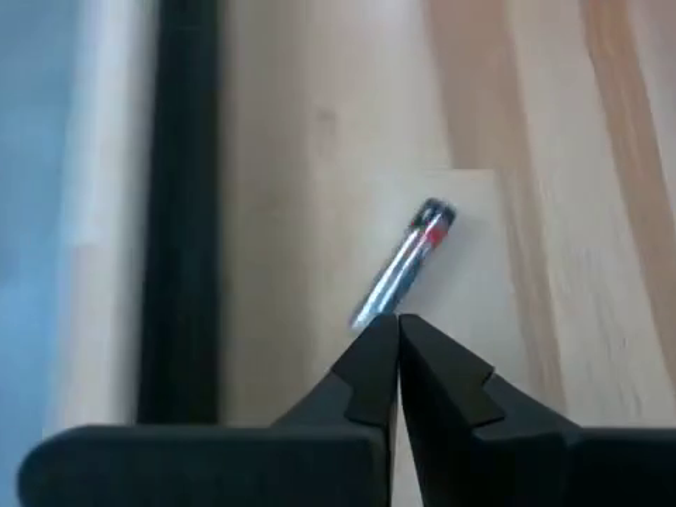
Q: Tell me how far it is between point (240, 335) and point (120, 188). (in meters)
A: 0.052 meters
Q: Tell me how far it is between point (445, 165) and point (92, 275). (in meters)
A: 0.106 meters
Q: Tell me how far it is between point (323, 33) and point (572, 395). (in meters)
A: 0.136 meters
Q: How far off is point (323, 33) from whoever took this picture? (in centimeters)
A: 15.1 centimeters
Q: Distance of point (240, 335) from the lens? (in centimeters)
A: 12.9 centimeters
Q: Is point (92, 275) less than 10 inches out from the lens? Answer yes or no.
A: yes
